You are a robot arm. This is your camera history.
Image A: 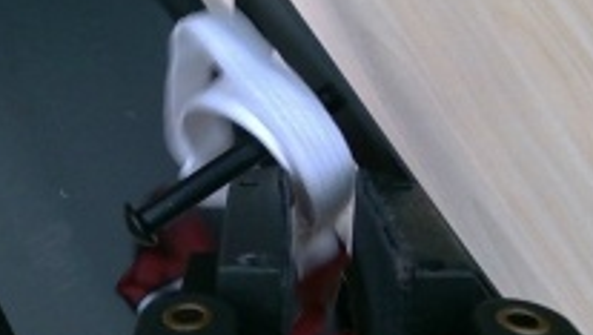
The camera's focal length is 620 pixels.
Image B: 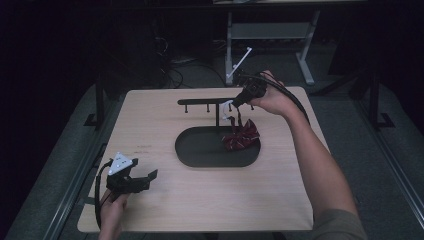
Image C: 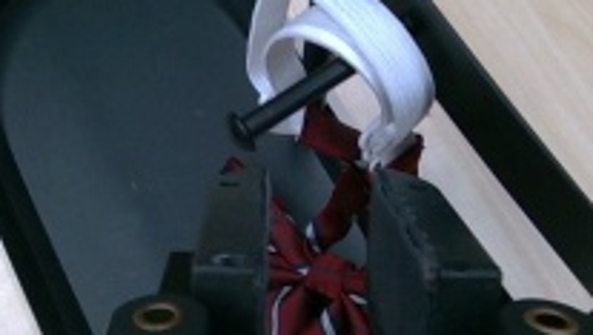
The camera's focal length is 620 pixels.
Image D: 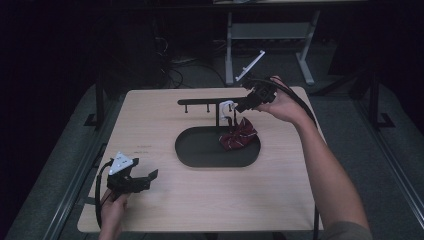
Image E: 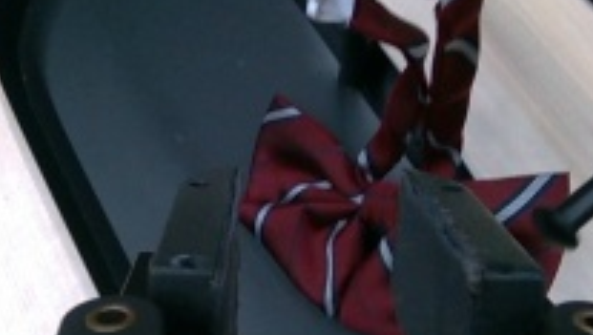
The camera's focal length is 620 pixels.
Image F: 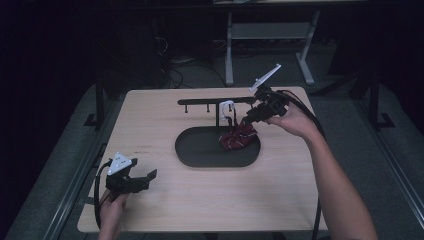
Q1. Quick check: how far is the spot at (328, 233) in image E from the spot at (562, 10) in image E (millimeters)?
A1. Approx. 170 mm

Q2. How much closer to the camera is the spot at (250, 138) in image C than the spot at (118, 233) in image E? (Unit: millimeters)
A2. 176 mm

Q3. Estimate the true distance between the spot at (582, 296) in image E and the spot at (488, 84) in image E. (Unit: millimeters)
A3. Approx. 105 mm

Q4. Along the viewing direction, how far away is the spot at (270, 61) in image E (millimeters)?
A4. Approx. 306 mm

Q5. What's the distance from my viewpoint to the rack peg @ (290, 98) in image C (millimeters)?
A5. Approx. 121 mm

